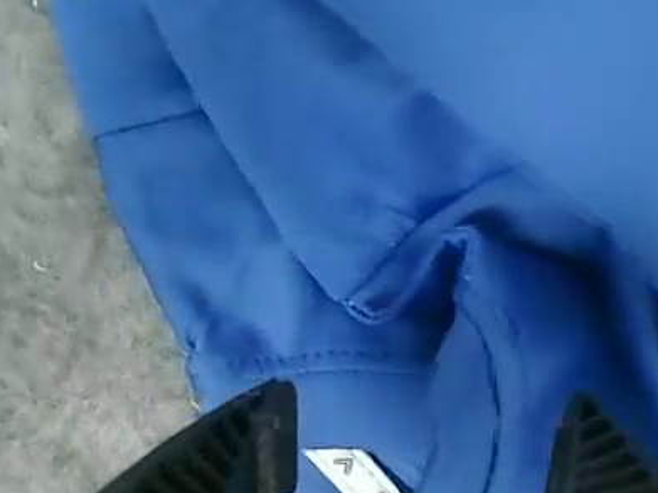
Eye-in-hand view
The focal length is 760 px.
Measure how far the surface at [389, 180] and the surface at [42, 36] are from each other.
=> 7.8 centimetres
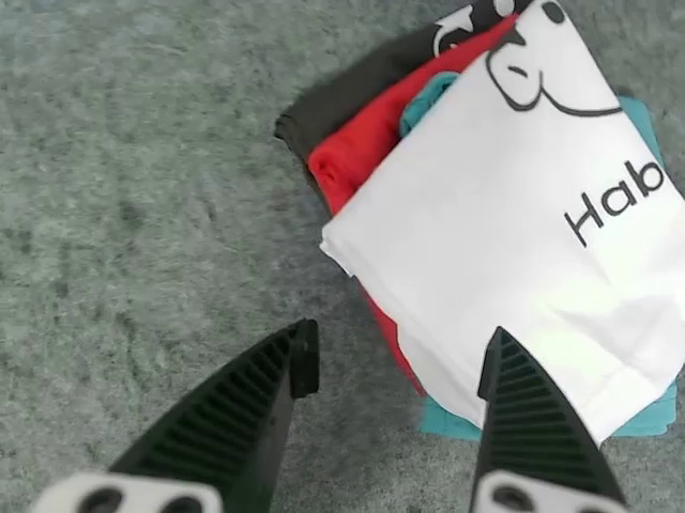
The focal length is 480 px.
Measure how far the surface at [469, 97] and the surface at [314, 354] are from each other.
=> 11.9 centimetres
